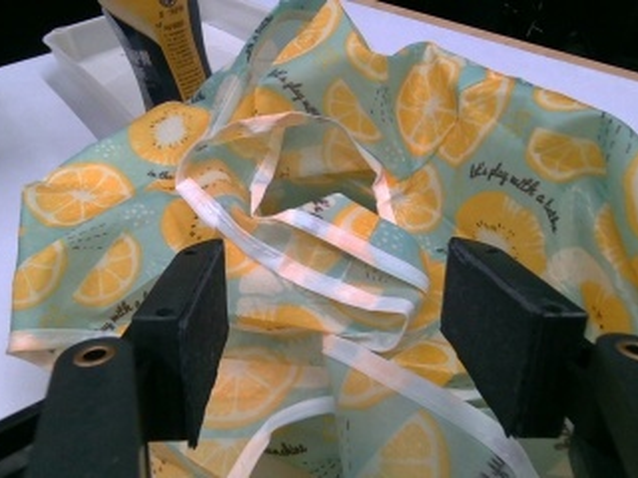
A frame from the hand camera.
Weighing the spot at pixel [575, 415] against the spot at pixel [457, 200] for camera distance, the nearer is the spot at pixel [575, 415].
Weighing the spot at pixel [427, 178] against the spot at pixel [14, 226] for camera distance, the nearer is the spot at pixel [427, 178].
Weighing the spot at pixel [419, 277] against the spot at pixel [188, 301] for camera distance, the nearer is the spot at pixel [188, 301].
